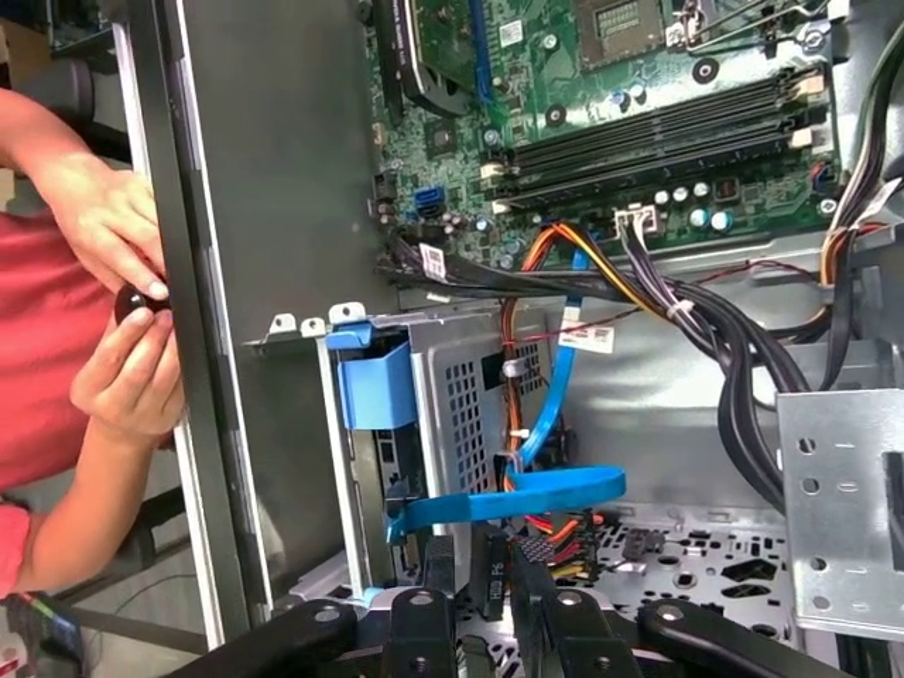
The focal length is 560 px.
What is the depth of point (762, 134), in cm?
25.2
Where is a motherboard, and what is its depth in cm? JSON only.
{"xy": [675, 119], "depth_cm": 27.3}
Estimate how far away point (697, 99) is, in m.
0.27
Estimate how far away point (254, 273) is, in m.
0.26
